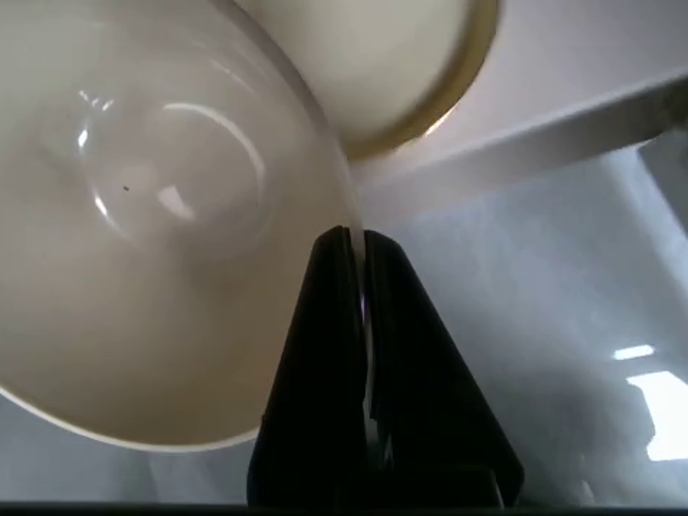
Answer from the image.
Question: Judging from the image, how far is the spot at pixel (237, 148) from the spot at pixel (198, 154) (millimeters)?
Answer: 17 mm

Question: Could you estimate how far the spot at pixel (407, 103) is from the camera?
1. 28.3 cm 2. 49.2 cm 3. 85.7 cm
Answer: 1. 28.3 cm

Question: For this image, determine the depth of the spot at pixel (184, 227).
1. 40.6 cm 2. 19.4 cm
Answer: 2. 19.4 cm

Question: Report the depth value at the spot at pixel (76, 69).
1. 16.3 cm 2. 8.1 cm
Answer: 1. 16.3 cm

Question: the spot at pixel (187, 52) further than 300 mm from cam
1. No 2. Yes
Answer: 1. No

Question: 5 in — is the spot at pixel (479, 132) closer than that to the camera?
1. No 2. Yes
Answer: 1. No

